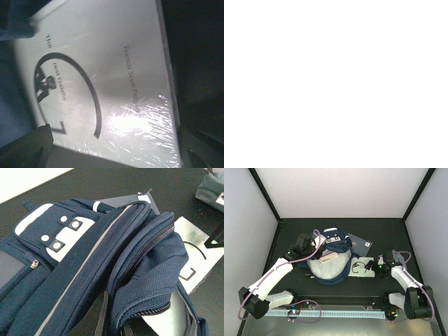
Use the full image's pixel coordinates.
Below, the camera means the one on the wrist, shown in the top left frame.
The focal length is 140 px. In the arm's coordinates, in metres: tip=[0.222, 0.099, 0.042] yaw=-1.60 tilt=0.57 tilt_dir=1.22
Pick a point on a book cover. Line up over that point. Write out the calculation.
Book cover: pixel (115, 70)
Where the gripper would land: (126, 120)
Error right in the image ≈ -0.010 m
Error up in the image ≈ 0.040 m
Image right, in the arm's axes = (cos(yaw), sin(yaw)) = (cos(-1.60), sin(-1.60)) = (-0.029, -1.000)
Image up, in the arm's axes = (-sin(yaw), cos(yaw)) = (1.000, -0.029)
Move = error right × image right + error up × image up = -0.010 × (-0.029, -1.000) + 0.040 × (1.000, -0.029) = (0.040, 0.009) m
New position = tip + move = (0.222, 0.099) + (0.040, 0.009) = (0.262, 0.108) m
Distance to move = √(0.040² + 0.009²) = 0.041 m
Lined up to begin with (within 0.02 m)? 0.041 ≥ 0.02, so no
